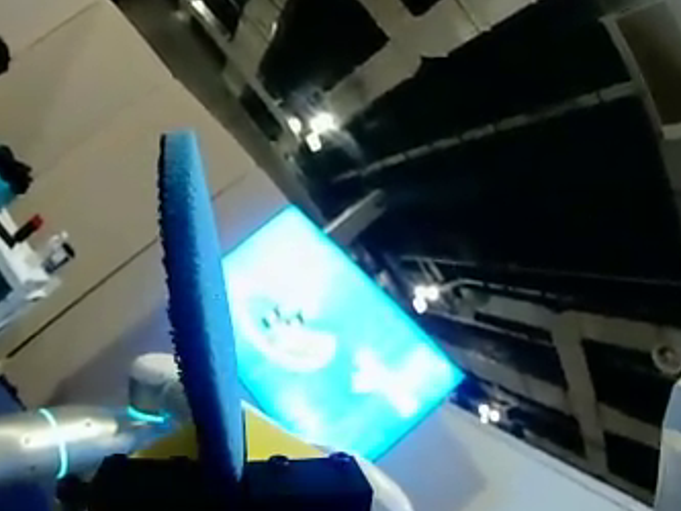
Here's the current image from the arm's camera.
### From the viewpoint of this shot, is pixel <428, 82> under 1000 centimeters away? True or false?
true

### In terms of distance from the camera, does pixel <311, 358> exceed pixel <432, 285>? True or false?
false

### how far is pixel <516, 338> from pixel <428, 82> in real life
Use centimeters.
approximately 391 centimeters

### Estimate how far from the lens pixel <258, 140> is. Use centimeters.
approximately 678 centimeters

